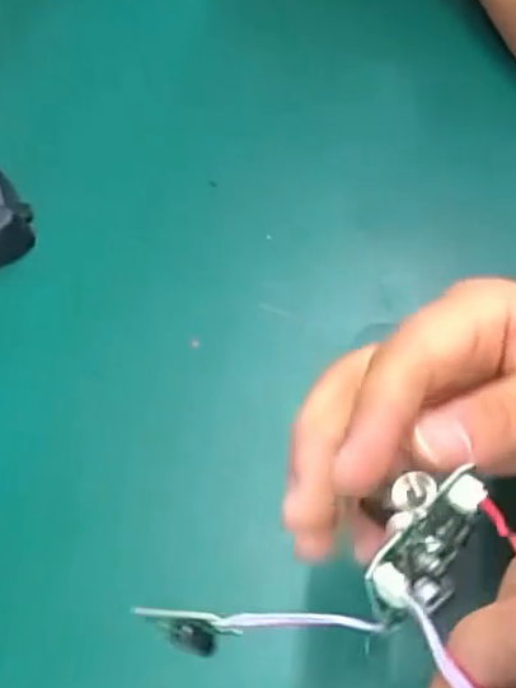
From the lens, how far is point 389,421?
0.169 m

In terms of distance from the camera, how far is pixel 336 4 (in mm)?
494

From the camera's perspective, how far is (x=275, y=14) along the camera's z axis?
50.4 cm

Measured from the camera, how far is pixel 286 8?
501 millimetres

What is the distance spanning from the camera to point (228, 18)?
509mm

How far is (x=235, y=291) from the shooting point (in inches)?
22.29

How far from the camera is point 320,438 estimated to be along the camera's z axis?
0.610ft
